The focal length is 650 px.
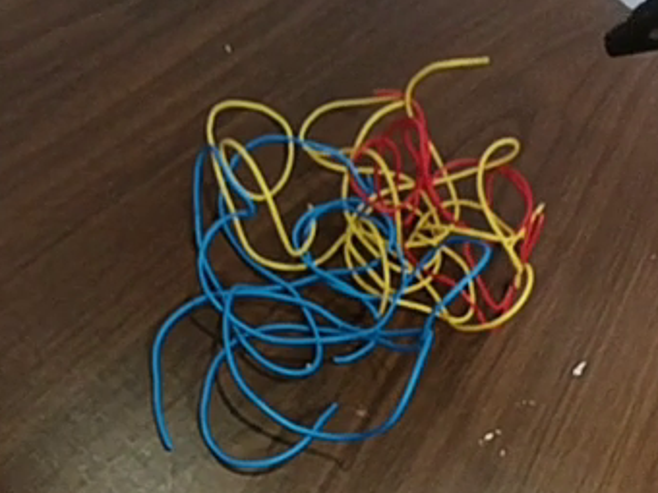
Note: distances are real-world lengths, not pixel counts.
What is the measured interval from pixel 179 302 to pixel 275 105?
111mm

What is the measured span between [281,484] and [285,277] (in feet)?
0.260

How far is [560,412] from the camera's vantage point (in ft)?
0.840

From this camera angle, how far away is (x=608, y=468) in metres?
0.248

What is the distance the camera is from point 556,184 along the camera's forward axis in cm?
33.1

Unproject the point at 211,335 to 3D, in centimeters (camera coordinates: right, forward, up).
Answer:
(-4.2, 22.7, -3.1)

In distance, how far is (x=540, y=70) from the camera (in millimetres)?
386

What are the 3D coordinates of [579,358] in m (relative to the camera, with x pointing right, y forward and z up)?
(0.112, 0.274, -0.051)

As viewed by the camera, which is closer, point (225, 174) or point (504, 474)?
point (504, 474)

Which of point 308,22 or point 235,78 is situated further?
point 308,22

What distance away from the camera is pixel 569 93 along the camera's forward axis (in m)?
0.384

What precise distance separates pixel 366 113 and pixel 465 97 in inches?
2.62

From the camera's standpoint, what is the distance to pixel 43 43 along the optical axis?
0.271 metres

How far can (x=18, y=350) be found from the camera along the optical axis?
20.1 centimetres

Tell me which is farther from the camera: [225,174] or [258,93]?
[258,93]

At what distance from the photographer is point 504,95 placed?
35.7 centimetres

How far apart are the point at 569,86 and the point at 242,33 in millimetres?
211

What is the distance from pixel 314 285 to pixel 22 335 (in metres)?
0.111

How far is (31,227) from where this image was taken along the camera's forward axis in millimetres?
226

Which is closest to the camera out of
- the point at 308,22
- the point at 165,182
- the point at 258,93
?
the point at 165,182

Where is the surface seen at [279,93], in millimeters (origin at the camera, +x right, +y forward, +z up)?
(-24, 300, 71)

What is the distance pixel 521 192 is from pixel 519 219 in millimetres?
18

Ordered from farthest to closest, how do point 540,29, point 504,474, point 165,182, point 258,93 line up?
1. point 540,29
2. point 258,93
3. point 165,182
4. point 504,474
